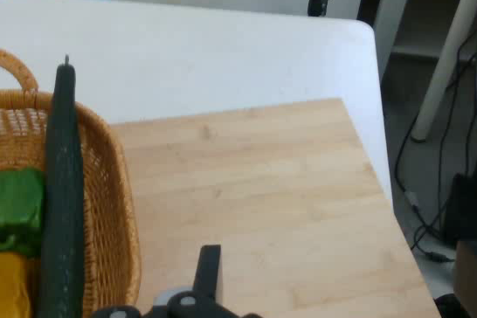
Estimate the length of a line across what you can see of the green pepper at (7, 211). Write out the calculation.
True span ≈ 8.1 cm
Edges: (7, 250), (8, 170)
Span in the image = √((8 - 7)² + (250 - 170)²) = 80 px
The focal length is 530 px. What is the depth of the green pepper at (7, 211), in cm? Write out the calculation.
Distance from the camera = focal length × true span / span in the image = 530 × 8.1 / 80 = 53.7 cm
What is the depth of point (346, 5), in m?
1.29
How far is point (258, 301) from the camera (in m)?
0.52
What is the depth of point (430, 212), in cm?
121.0
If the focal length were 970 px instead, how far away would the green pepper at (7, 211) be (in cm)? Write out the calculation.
Distance from the camera = focal length × true span / span in the image = 970 × 8.1 / 80 = 98.2 cm
